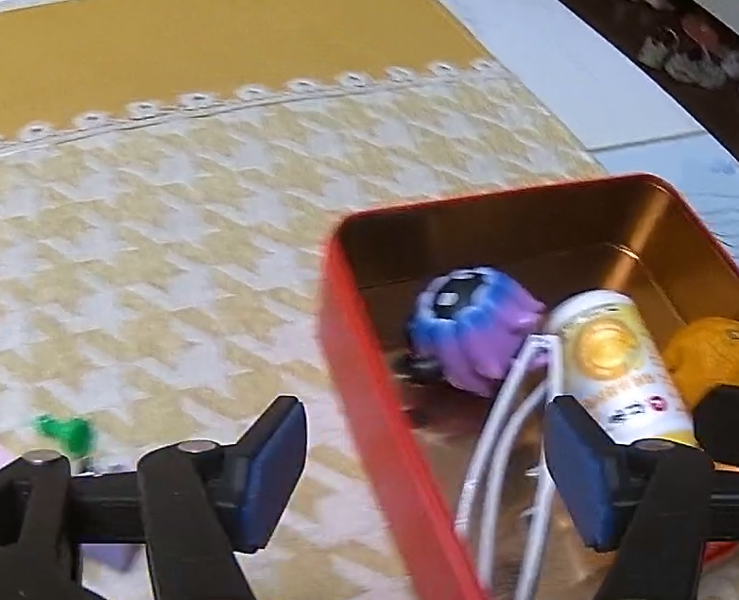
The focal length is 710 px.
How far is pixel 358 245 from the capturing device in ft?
0.993

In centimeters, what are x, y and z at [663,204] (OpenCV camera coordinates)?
(15.0, -4.8, 33.8)

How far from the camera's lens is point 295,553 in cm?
26.1

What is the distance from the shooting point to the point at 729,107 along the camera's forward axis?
1.923 m

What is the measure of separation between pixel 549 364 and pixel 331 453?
0.096 meters

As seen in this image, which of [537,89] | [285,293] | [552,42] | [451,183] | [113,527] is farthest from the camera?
[552,42]

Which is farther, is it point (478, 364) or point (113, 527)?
point (478, 364)

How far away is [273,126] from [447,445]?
226 millimetres

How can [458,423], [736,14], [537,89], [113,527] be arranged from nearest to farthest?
1. [113,527]
2. [458,423]
3. [537,89]
4. [736,14]

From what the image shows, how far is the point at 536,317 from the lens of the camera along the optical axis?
11.03 inches

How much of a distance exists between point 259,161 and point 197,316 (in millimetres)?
115

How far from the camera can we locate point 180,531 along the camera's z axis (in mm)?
80

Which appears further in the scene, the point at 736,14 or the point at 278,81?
the point at 736,14

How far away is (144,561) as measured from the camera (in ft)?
0.815

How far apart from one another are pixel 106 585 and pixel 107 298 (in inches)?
5.51

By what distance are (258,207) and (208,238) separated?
1.39 inches

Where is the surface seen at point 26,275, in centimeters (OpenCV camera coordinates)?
(-17.3, -1.0, 32.7)

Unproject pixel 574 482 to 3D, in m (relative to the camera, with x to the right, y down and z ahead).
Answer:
(0.034, 0.032, 0.115)

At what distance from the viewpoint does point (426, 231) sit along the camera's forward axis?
1.022 ft

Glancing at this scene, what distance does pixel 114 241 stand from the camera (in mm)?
347

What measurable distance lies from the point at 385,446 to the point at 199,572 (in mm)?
182

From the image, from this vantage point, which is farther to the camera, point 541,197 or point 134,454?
point 541,197

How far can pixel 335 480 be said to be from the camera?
0.927 ft
